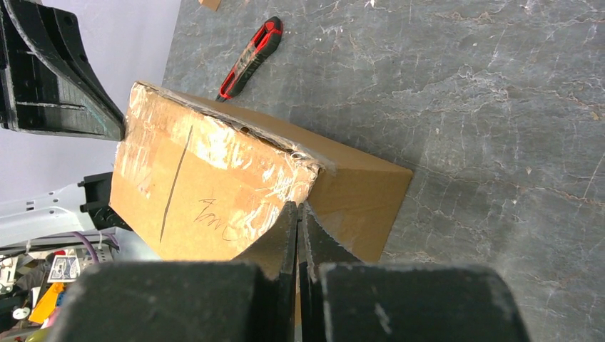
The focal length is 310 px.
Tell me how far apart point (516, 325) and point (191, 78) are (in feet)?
2.106

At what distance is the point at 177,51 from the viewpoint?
65.2 centimetres

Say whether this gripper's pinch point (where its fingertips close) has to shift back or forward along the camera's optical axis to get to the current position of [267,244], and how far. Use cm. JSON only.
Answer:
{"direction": "back", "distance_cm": 5.8}

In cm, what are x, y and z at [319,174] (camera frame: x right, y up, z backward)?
(0.9, -0.1, -14.8)

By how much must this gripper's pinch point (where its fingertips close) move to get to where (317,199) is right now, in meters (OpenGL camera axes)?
(0.010, 0.003, -0.006)

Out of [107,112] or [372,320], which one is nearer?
[372,320]

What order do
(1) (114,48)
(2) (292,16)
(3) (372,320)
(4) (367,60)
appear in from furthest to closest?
(1) (114,48), (2) (292,16), (4) (367,60), (3) (372,320)

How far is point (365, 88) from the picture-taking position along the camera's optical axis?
318 millimetres

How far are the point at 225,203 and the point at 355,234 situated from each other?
91 millimetres

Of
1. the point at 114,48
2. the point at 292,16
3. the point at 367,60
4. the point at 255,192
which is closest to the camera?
the point at 255,192

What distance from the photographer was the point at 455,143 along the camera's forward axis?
254 millimetres

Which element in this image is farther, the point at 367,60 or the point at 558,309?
the point at 367,60

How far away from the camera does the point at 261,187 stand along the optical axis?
0.166m

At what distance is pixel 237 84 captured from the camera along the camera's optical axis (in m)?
0.461

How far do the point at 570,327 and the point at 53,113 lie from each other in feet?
1.344

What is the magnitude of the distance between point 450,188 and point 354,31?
196mm

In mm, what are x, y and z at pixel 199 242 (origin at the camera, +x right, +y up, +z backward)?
(-66, -46, -199)

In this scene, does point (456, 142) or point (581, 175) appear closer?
point (581, 175)

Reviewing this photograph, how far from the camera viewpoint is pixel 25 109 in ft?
0.802

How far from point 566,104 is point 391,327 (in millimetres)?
252

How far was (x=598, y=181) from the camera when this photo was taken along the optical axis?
7.61 inches

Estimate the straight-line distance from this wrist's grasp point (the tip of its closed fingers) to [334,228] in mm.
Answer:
42

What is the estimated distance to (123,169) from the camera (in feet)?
0.826

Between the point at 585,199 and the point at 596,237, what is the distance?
0.024 m

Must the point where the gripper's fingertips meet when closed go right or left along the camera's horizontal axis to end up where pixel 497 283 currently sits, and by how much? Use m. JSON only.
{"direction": "right", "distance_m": 0.023}

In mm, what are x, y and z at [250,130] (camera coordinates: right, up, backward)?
(-29, 24, -178)

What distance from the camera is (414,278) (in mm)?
34
